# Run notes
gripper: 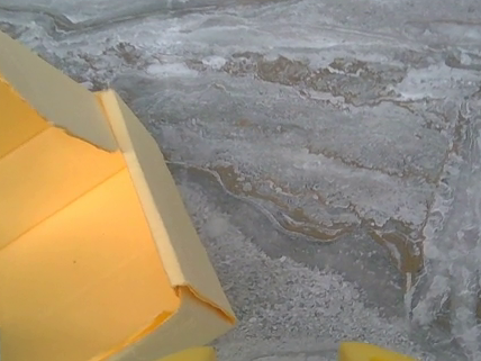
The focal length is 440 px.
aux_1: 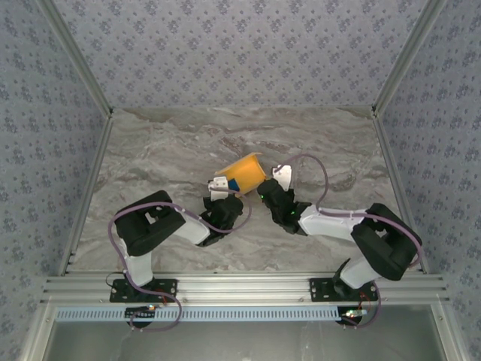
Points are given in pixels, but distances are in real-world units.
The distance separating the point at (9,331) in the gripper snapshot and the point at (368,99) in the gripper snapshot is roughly 22.6 centimetres.
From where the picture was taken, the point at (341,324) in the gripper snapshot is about 18.7 centimetres away.
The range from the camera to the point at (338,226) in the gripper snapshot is 21.8 centimetres.
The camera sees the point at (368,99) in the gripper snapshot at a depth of 26.9 centimetres.
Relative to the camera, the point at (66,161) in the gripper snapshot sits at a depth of 20.9 centimetres.
